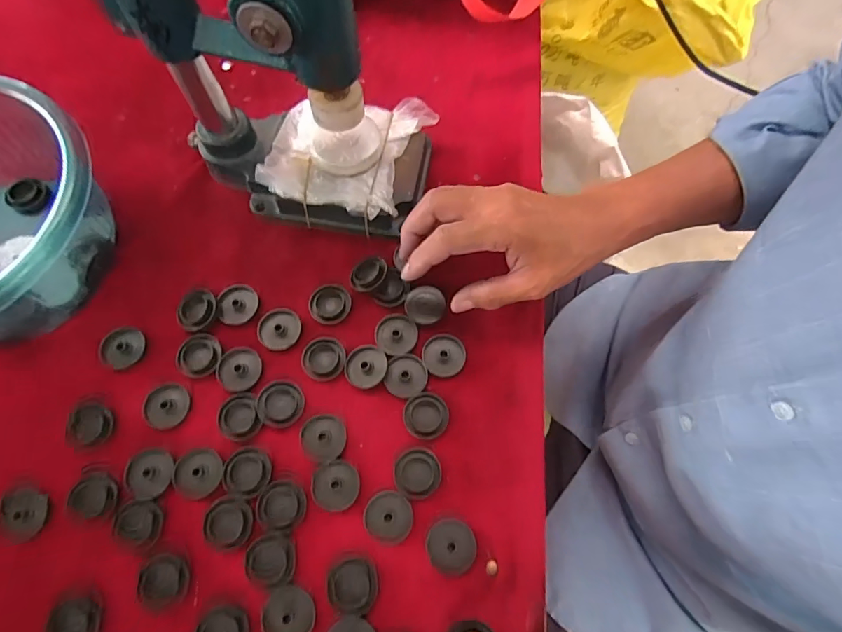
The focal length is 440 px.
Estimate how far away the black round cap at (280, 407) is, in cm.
32.3
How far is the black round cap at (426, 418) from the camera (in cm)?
32.5
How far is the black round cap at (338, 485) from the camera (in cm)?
30.6
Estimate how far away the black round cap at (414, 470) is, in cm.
31.1
